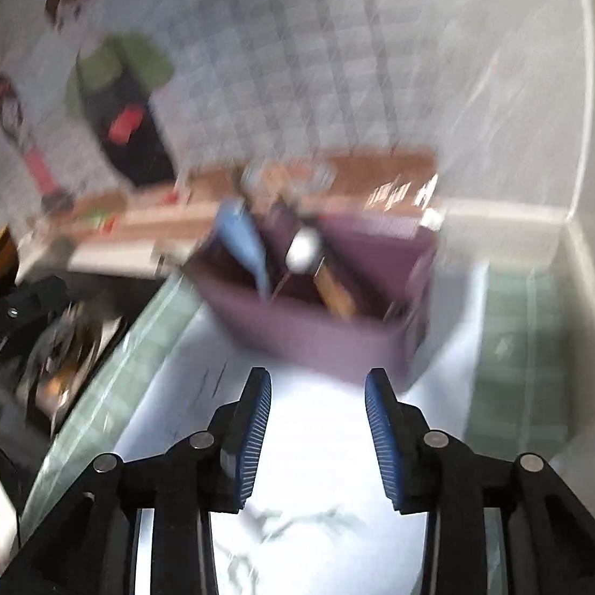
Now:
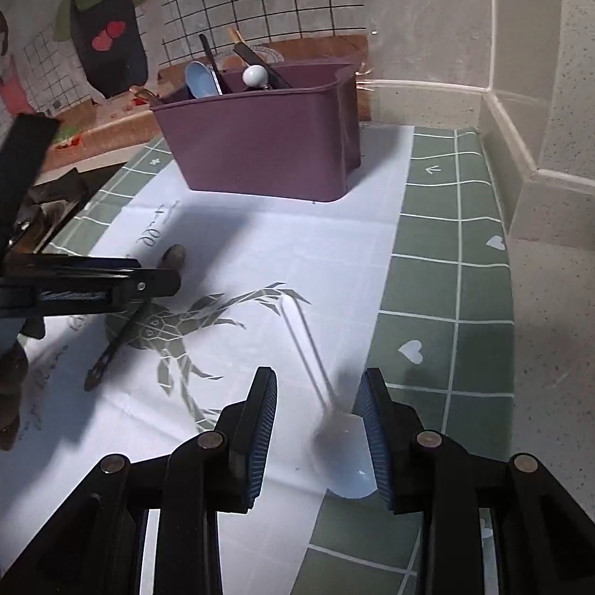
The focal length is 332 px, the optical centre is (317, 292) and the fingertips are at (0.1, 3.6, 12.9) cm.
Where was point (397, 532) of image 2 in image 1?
out of view
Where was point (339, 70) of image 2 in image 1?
[413, 268]
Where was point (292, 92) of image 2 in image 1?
[356, 331]
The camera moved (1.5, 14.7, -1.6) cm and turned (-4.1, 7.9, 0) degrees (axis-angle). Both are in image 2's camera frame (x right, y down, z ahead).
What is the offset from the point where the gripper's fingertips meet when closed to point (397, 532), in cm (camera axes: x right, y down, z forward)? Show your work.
Same point in image 1: out of view, so can't triangulate
Estimated depth ≈ 11.8 cm
Right of the camera ≈ 3.6 cm
Down from the camera ≈ 10.9 cm
Offset = (right, down, depth) − fingertips = (3.6, 10.9, 11.8) − (0.1, 3.6, 12.9) = (3.5, 7.3, -1.1) cm
Would the fingertips close on that exact spot? no
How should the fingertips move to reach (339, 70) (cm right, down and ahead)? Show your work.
Same point in image 1: (413, 268)
Lens distortion: too large to triangulate
Estimated depth ≈ 21.8 cm
Right of the camera ≈ 1.8 cm
Down from the camera ≈ -17.6 cm
Offset = (right, down, depth) − fingertips = (1.8, -17.6, 21.8) − (0.1, 3.6, 12.9) = (1.7, -21.2, 8.9) cm
Would the fingertips close on that exact spot? no
